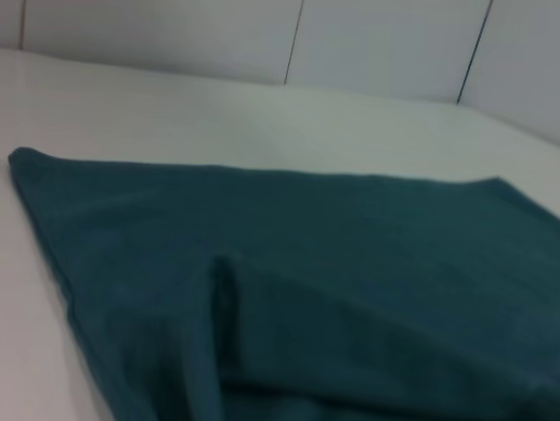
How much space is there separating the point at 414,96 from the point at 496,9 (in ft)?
0.681

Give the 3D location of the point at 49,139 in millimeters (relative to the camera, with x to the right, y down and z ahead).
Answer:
(-208, -64, 601)

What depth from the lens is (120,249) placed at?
431mm

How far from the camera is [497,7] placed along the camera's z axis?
1.190 meters

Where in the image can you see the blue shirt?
(354, 303)

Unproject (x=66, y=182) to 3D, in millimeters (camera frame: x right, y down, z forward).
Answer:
(-163, -21, 509)

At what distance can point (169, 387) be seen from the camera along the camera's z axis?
12.10 inches

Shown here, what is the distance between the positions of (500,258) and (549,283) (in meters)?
0.045

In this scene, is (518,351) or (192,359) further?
(518,351)

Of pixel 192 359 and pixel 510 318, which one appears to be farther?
pixel 510 318

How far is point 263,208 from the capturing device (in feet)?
1.813

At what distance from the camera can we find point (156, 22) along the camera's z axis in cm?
93.4

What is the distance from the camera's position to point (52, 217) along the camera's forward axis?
451 mm

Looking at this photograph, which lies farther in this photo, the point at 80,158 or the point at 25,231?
the point at 80,158

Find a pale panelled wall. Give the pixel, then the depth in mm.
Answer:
[398,21], 1122 mm

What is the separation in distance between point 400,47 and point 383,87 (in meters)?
0.072

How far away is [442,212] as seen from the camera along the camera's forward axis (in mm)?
644

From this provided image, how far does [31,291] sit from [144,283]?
0.205ft

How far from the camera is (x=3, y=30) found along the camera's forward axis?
85.9 cm
